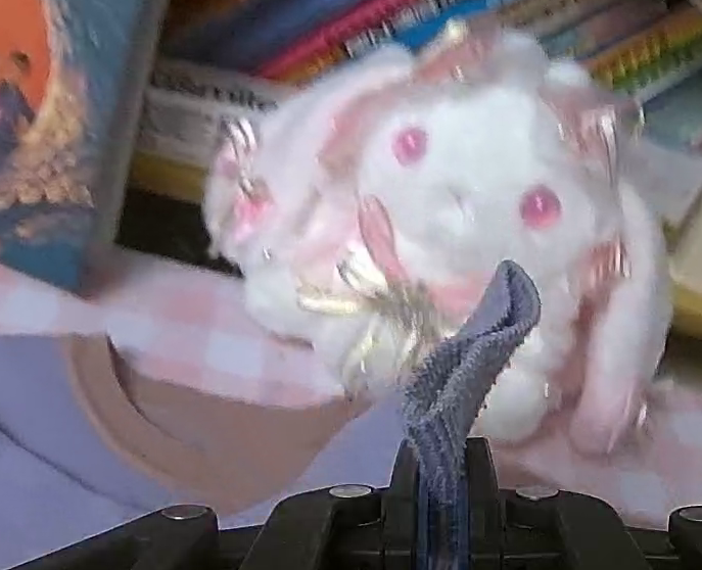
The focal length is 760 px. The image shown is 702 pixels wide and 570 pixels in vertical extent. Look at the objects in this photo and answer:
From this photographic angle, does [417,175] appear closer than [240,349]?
Yes

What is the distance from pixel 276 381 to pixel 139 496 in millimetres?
98

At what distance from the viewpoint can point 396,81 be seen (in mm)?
322

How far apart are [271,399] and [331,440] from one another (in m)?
0.04

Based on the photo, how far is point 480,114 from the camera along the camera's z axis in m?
0.30

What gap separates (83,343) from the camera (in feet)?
1.03

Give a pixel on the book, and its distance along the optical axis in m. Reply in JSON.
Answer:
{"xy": [12, 29], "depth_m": 0.310}

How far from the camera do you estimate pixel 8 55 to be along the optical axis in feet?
1.03

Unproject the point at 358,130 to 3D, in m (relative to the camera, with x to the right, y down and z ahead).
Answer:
(0.002, -0.067, 0.326)

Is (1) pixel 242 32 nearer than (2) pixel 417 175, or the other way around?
(2) pixel 417 175

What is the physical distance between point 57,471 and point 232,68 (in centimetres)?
25.8

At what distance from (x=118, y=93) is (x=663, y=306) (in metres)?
0.27

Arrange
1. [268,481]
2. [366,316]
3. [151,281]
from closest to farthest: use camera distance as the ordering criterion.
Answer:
[268,481] → [366,316] → [151,281]

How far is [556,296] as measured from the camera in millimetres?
312

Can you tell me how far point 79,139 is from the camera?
322 mm

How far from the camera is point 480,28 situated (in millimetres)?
319

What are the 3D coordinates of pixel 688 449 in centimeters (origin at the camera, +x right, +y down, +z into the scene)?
(18.2, 9.2, 38.2)

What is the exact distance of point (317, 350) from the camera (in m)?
0.35
